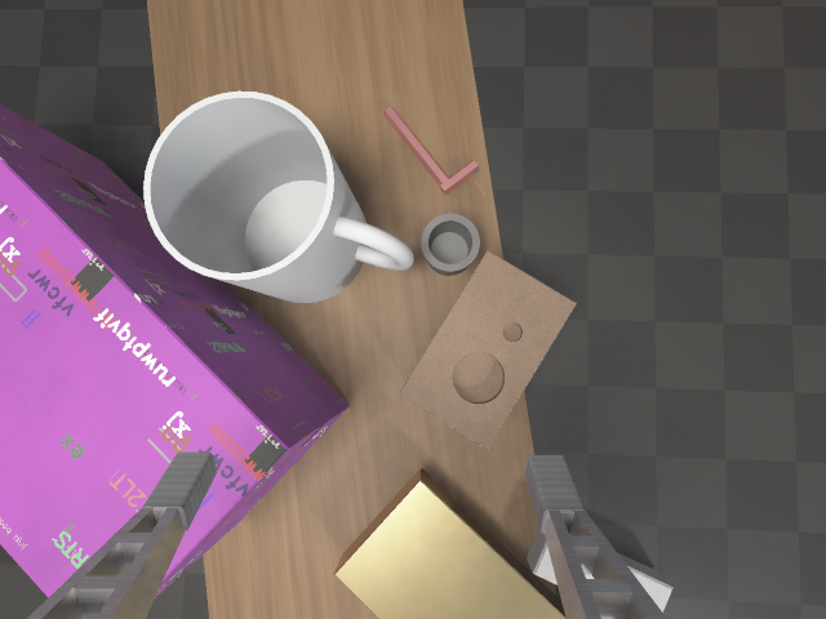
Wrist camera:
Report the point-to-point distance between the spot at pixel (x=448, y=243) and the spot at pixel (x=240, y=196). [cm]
13.3
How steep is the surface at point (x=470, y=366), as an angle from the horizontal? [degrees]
0
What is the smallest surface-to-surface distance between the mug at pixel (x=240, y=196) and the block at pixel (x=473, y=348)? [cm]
3.1
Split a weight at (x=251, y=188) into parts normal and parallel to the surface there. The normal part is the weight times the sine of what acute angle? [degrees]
0
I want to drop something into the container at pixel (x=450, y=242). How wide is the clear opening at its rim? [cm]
2.6
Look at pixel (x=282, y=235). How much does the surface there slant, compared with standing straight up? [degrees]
90
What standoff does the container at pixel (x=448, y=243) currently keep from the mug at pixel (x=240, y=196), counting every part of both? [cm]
1.2
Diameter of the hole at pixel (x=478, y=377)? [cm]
2.6
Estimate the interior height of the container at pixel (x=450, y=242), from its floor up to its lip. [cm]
2.4
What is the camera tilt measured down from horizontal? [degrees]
85
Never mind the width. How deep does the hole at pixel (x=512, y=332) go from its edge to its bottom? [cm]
0.5
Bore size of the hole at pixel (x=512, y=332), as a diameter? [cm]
1.0
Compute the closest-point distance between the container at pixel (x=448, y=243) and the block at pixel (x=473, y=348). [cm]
0.4
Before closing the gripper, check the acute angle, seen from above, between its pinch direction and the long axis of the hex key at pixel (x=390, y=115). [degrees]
52
